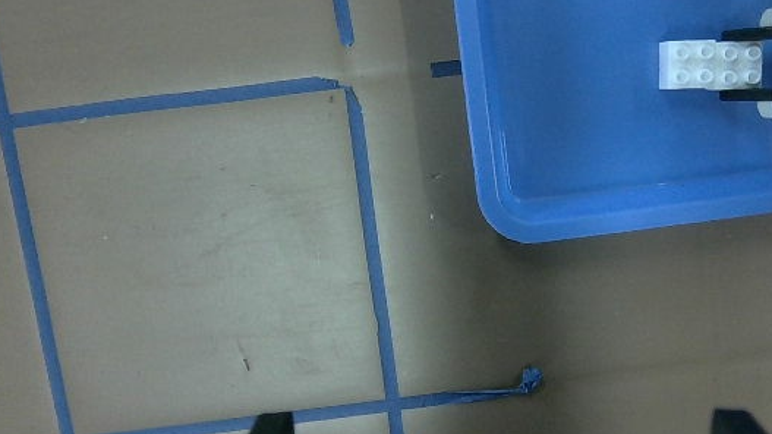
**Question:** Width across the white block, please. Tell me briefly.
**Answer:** 33 mm wide.

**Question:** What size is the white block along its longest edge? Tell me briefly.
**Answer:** 67 mm end to end.

